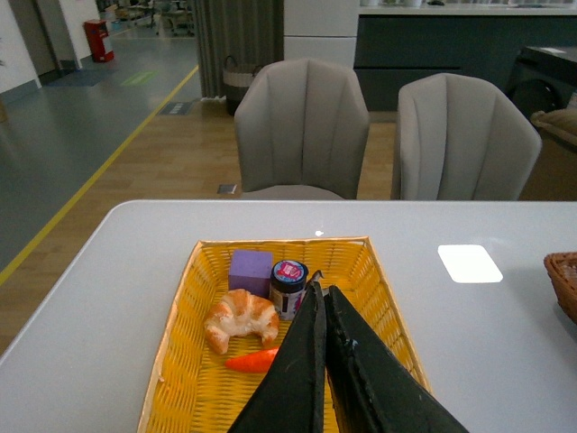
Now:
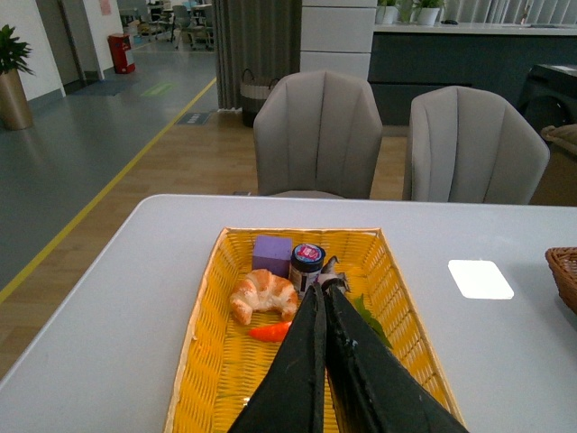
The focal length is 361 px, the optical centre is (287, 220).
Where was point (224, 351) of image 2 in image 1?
[199, 386]
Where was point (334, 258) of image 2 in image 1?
[319, 272]
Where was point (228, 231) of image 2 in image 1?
[203, 245]
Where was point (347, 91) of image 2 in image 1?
[331, 81]
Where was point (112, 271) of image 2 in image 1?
[78, 291]
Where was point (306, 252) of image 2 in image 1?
[286, 270]
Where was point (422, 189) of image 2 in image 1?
[411, 185]
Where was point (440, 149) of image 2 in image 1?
[429, 140]
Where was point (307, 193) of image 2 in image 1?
[293, 188]
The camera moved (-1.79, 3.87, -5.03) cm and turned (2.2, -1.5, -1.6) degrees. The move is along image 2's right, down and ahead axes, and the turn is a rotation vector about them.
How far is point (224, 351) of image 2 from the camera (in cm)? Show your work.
Same point in image 1: (199, 386)
Lens distortion: small
Corrected for the turn = (199, 386) rotated by (-2.2, 1.5, 1.6) degrees = (203, 400)
Disparity in y = 400 - 351 = 49 px
Pixels from centre = 400 - 220 = 180 px
Depth = (focal length × move down - pixels from centre × move ahead) / disparity = (361 × 3.87 - 180 × (-5.03)) / 49 = (1397.07 - (-905.4)) / 49 = 2302.47 / 49 = 47.0 cm
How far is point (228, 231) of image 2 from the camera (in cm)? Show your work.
Same point in image 1: (203, 245)
Lens distortion: small
Corrected for the turn = (203, 245) rotated by (-2.2, 1.5, 1.6) degrees = (212, 257)
Disparity in y = 257 - 231 = 26 px
Pixels from centre = 257 - 220 = 37 px
Depth = (focal length × move down - pixels from centre × move ahead) / disparity = (361 × 3.87 - 37 × (-5.03)) / 26 = (1397.07 - (-186.11)) / 26 = 1583.18 / 26 = 60.9 cm
